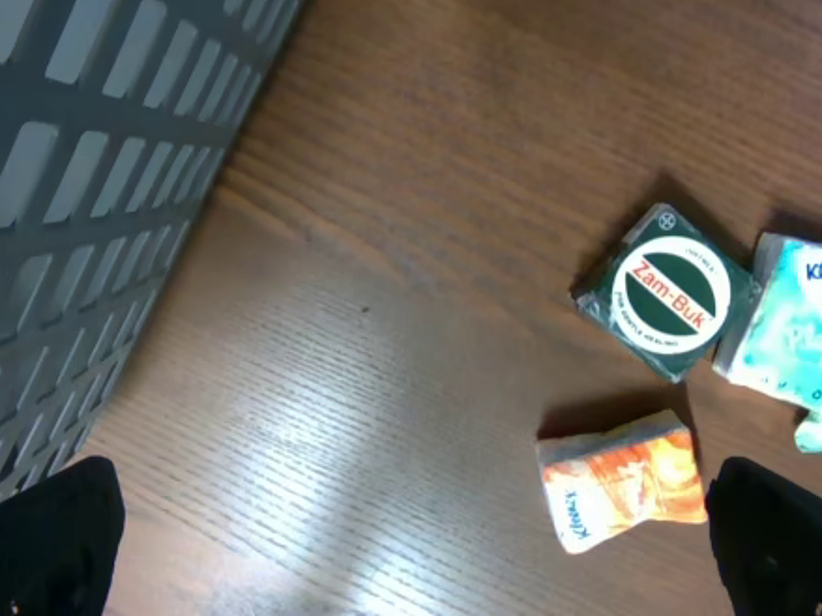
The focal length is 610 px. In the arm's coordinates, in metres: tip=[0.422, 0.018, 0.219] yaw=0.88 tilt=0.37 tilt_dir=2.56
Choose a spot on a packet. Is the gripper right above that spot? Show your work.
Packet: at (618, 474)
Where the gripper would land: (423, 306)
Error right in the image ≈ 0.095 m
Error up in the image ≈ -0.074 m
Image right, in the arm's axes = (cos(yaw), sin(yaw)) = (cos(0.88), sin(0.88)) = (0.637, 0.771)
Image up, in the arm's axes = (-sin(yaw), cos(yaw)) = (-0.771, 0.637)
Move = error right × image right + error up × image up = 0.095 × (0.637, 0.771) + (-0.074) × (-0.771, 0.637) = (0.118, 0.026) m
Target = tip + move = (0.422, 0.018) + (0.118, 0.026) = (0.540, 0.044) m
Distance to move = √(0.118² + 0.026²) = 0.121 m
Lined up (within 0.02 m)? 0.121 ≥ 0.02, so no
